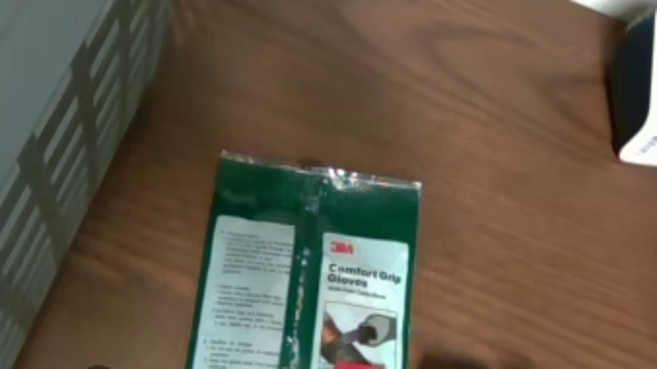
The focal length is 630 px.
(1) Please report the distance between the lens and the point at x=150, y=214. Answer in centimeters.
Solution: Roughly 41.6 cm from the viewpoint.
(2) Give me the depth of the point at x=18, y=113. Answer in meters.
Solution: Roughly 0.194 m.
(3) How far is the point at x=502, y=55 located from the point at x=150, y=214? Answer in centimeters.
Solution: Straight line: 31.2 cm.
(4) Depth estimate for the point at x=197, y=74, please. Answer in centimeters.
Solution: Estimated at 45.9 cm.
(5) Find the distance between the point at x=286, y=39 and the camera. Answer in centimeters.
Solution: Roughly 48.5 cm from the viewpoint.
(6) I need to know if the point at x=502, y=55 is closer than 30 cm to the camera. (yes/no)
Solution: No.
